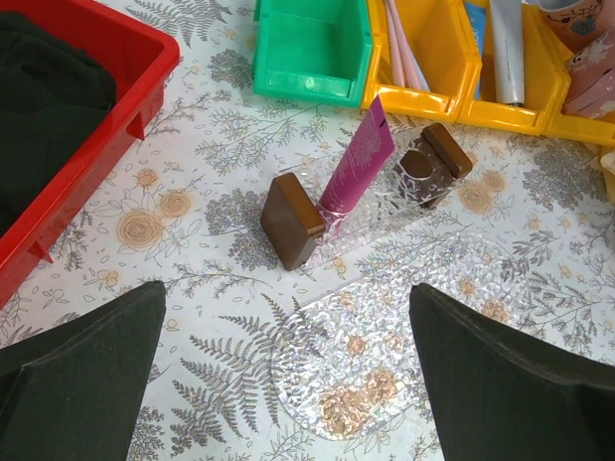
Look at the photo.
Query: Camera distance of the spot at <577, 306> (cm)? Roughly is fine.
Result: 46 centimetres
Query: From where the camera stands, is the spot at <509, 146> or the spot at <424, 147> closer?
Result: The spot at <424, 147>
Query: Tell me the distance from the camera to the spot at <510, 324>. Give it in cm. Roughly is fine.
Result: 43 centimetres
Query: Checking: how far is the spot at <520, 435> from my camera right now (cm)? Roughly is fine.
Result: 8 centimetres
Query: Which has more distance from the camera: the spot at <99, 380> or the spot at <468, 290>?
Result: The spot at <468, 290>
